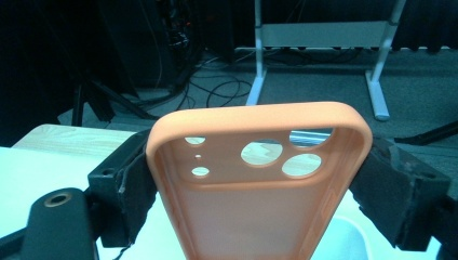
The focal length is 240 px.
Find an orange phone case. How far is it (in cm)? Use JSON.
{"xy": [250, 212], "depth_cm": 10.3}
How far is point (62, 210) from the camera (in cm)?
5.7
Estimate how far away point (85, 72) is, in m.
1.369
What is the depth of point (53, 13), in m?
1.138
